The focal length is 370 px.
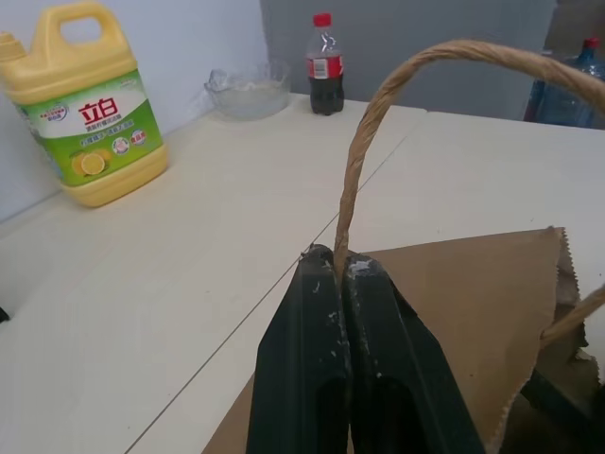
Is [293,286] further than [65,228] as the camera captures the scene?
No

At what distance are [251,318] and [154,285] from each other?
117mm

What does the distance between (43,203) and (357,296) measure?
24.00 inches

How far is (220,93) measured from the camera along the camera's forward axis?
654 millimetres

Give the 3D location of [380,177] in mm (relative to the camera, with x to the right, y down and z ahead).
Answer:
(101, -66, 477)

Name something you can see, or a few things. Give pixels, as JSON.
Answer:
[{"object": "bag", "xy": [473, 313]}]

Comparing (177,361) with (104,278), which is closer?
(177,361)

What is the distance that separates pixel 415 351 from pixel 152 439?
10.18 inches

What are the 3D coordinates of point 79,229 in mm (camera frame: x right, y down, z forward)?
(-285, 1, 476)

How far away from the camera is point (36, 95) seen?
407 mm

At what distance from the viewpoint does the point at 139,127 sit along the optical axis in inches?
19.77

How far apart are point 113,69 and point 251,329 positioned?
0.367m

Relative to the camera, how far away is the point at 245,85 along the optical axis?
0.763 metres

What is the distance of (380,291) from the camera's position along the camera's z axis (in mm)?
71

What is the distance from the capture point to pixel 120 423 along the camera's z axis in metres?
0.265

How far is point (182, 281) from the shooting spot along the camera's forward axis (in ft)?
1.227

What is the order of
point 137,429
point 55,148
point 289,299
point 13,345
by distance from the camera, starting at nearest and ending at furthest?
point 289,299, point 137,429, point 13,345, point 55,148

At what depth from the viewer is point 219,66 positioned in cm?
75.4
